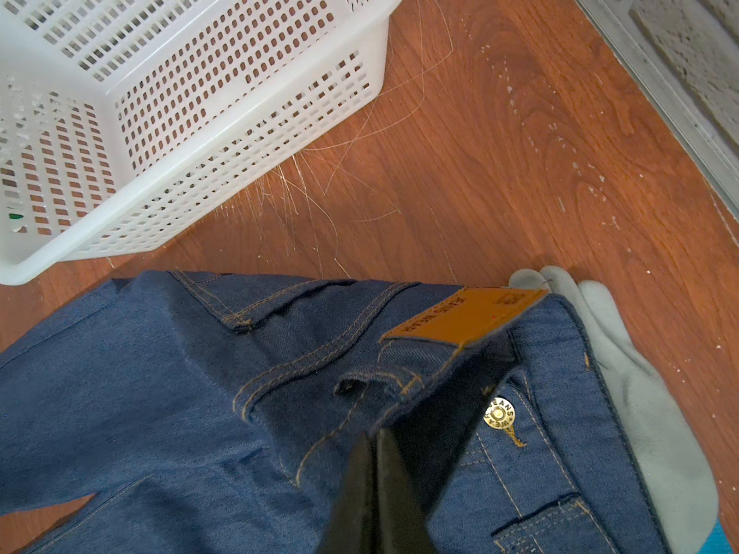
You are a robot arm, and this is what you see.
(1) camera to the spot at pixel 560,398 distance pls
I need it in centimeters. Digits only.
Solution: 19.4
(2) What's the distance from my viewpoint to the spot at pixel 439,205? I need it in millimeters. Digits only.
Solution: 246
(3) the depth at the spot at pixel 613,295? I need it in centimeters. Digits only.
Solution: 20.9
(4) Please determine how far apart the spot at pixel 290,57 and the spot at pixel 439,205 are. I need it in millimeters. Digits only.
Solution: 200
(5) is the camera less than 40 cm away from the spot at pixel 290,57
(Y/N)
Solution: Y
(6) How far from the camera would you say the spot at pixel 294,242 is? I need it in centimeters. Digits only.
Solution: 27.7
